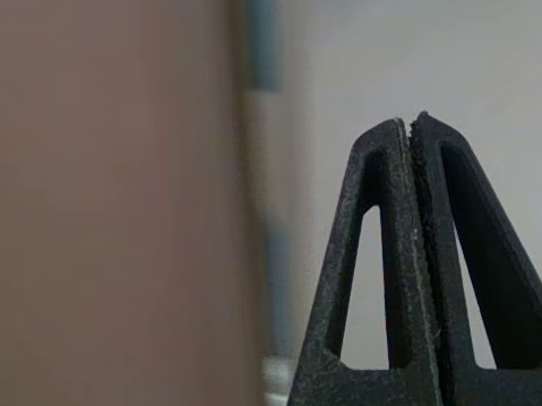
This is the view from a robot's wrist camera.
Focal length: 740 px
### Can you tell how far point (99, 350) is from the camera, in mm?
604 millimetres

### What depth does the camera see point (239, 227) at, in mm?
502 millimetres

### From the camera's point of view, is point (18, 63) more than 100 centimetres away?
no

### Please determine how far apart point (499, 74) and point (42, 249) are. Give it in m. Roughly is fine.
0.33 metres

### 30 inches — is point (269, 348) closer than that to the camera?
yes

